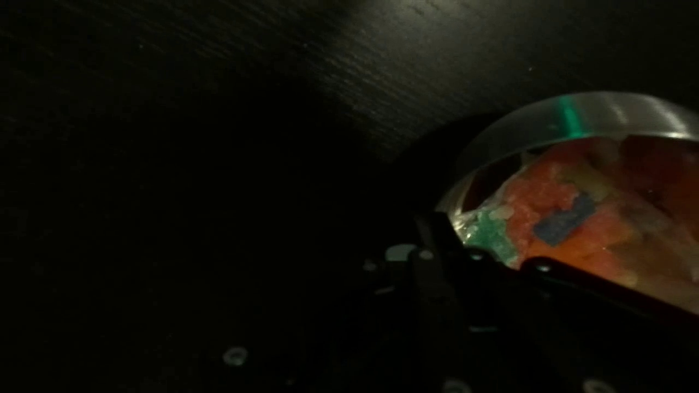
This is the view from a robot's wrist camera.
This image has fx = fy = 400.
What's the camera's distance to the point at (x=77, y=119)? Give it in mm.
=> 187 millimetres.
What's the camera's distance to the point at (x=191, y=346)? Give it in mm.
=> 242 millimetres.
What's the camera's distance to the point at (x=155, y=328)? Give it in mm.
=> 235 millimetres.
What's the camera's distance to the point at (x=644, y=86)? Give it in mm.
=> 210 millimetres.
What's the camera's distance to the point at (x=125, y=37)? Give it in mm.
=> 177 millimetres.
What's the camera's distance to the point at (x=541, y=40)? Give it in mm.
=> 195 millimetres.
